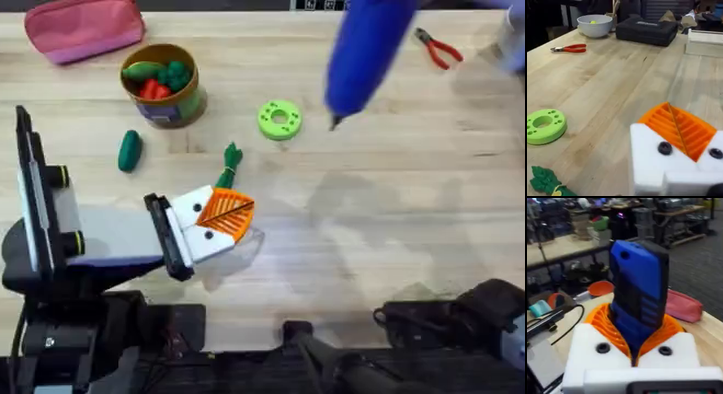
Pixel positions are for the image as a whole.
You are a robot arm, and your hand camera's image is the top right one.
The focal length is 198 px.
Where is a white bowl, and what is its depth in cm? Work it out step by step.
Location: (595, 24)
Edges: (577, 26), (612, 26)
Apparent size = 612 − 577 = 35 px
Physical size ≈ 14.6 cm
Depth = focal length × physical size ÷ apparent size = 198 × 14.6 ÷ 35 = 82.6 cm
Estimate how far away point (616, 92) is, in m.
0.52
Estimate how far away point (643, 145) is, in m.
0.12
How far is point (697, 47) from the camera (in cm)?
70.8
